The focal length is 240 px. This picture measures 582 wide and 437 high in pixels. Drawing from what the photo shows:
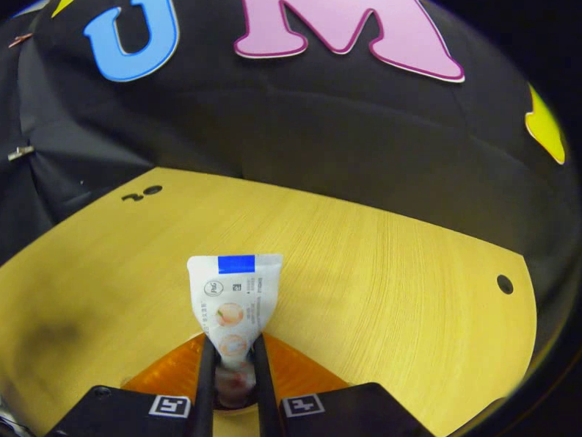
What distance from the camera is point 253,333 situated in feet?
0.373

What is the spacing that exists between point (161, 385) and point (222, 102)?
509mm

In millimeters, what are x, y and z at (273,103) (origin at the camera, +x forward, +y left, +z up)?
(395, 20, 244)

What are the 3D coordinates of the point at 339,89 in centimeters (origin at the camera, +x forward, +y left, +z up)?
(33.8, -9.6, 24.2)

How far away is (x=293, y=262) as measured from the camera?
1.108 feet

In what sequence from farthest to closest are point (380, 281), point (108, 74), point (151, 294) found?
point (108, 74)
point (380, 281)
point (151, 294)

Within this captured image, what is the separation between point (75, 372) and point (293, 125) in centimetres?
55.9

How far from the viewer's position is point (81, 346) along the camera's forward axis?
159 millimetres

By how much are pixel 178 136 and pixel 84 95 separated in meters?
0.404

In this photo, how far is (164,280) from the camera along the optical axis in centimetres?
28.2

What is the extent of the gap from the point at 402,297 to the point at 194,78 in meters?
0.581

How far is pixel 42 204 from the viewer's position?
521mm

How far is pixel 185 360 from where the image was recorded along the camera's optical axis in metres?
0.091

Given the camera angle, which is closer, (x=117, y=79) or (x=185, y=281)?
(x=185, y=281)

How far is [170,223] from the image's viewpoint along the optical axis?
405mm

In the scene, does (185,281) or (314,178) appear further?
(314,178)

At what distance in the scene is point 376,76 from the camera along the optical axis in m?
0.297
